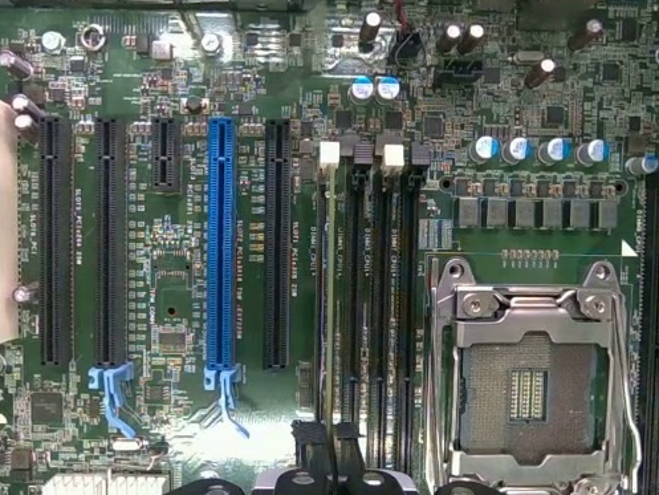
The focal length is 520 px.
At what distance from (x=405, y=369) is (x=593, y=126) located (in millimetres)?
117

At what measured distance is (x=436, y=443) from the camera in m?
0.197

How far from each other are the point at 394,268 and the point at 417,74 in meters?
0.073

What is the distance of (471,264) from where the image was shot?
0.658 feet

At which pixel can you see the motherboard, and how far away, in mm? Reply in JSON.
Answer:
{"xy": [175, 255], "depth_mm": 194}

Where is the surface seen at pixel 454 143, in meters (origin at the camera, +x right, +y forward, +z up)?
(0.047, 0.201, 0.039)

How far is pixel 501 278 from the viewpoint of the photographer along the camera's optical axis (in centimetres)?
20.1

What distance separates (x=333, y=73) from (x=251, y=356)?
11.1cm

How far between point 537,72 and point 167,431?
19.1cm

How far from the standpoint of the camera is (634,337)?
0.669 ft

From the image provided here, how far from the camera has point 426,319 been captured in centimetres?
19.8

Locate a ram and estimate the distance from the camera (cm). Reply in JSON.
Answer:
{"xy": [330, 335], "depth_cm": 19.0}

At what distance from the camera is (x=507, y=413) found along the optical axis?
198 millimetres

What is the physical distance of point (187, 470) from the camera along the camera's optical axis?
193mm

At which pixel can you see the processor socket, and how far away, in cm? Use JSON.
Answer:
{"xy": [528, 377], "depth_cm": 19.8}

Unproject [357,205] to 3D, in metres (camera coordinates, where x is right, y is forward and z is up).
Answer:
(0.010, 0.196, 0.016)

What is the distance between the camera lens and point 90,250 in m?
0.192
